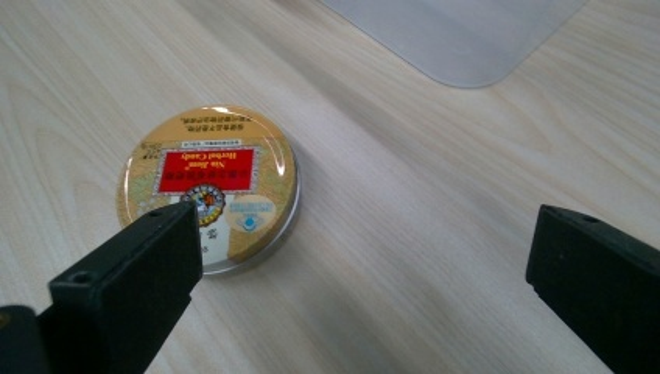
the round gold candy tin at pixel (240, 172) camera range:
0.13 m
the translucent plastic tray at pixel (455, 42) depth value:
0.19 m
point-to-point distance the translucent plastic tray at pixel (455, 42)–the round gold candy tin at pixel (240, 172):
0.14 m
